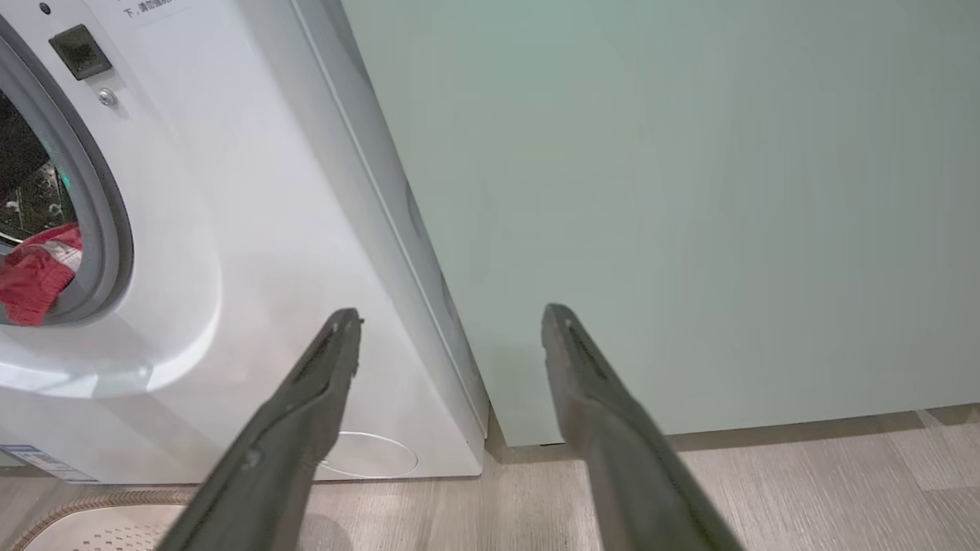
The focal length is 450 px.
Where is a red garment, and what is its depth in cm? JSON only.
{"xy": [24, 282], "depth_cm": 33.4}
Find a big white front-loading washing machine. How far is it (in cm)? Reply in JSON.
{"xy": [224, 169], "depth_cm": 23.2}
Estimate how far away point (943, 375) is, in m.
0.326
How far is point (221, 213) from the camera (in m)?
0.251
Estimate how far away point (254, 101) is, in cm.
20.6
